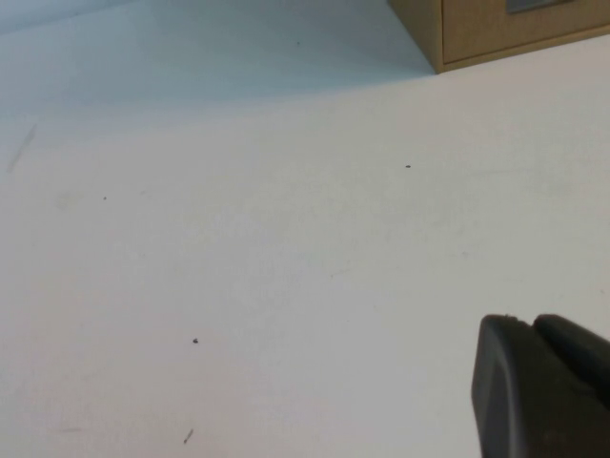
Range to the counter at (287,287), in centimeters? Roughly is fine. 29 centimeters from the camera.
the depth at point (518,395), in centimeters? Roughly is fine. Somewhere near 8 centimeters.
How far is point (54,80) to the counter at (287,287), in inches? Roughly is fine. Somewhere around 14 inches.
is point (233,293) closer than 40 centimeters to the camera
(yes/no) Yes.
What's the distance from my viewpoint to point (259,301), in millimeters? Estimated at 288 millimeters.
